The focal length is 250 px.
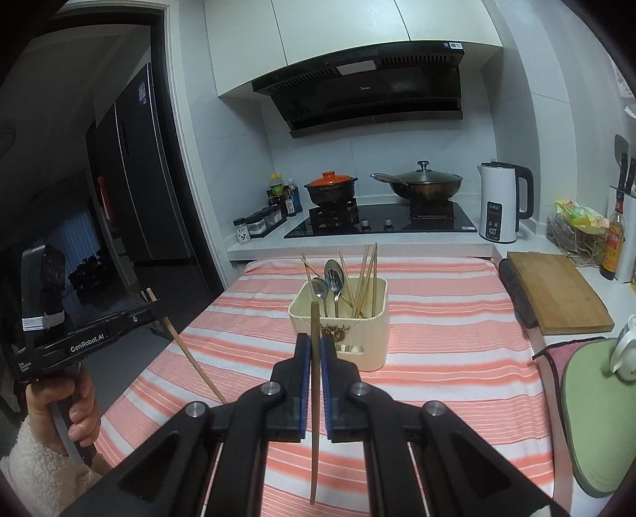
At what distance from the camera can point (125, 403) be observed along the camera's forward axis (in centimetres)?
38.4

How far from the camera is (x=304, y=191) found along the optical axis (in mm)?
1370

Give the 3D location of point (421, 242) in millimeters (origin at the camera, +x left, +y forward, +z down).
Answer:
(-333, 704, -101)

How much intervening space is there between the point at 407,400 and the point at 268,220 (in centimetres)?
99.3

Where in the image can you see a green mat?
(592, 417)

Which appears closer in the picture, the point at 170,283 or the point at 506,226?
the point at 506,226

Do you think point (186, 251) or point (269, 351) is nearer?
point (269, 351)

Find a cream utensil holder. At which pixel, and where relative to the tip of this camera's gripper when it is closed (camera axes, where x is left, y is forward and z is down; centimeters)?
[369, 334], offset (-8.4, 23.3, 5.5)

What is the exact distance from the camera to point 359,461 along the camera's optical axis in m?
0.26

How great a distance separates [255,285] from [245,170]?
2.153ft

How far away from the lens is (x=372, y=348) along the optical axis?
378mm

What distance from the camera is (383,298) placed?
385mm

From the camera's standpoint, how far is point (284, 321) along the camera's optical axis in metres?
0.59

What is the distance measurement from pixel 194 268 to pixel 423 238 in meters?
0.98

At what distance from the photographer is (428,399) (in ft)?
1.05

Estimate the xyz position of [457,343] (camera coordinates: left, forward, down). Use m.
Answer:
(-0.274, 0.395, 0.131)

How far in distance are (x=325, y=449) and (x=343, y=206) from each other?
938mm

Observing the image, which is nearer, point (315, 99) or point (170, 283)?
point (315, 99)

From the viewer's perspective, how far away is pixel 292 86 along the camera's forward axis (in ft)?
2.83
